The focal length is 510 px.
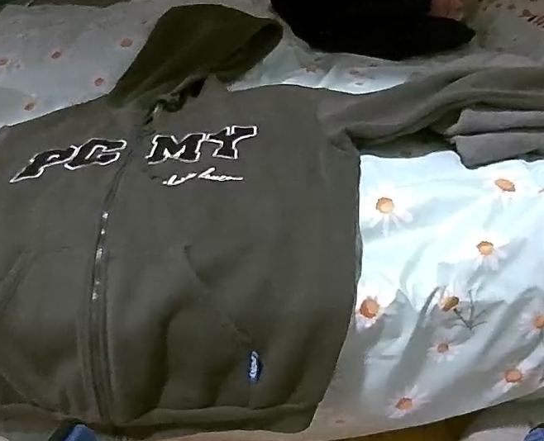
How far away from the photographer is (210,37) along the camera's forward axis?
3.104 feet

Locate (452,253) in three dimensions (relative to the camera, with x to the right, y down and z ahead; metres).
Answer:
(0.201, 0.033, 0.546)

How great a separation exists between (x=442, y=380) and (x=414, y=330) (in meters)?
0.107

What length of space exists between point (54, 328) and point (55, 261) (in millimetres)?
78

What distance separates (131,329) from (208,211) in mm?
158

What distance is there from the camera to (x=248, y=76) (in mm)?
949

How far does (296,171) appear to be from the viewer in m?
0.615

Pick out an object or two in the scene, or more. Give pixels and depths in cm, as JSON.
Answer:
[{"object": "black garment", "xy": [363, 7], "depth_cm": 109.0}]

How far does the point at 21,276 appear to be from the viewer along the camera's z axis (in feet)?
1.829

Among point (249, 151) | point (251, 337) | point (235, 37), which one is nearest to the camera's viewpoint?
point (251, 337)

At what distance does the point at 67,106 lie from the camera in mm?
940

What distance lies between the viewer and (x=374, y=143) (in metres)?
0.640

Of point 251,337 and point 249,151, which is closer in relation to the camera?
point 251,337

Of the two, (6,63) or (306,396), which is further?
(6,63)

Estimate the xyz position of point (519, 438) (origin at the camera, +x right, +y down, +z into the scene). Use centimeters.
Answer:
(40.1, 34.5, 70.5)

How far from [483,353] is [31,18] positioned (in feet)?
4.038

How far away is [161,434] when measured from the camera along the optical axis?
1.912 feet

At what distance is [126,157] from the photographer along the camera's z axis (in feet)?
2.228
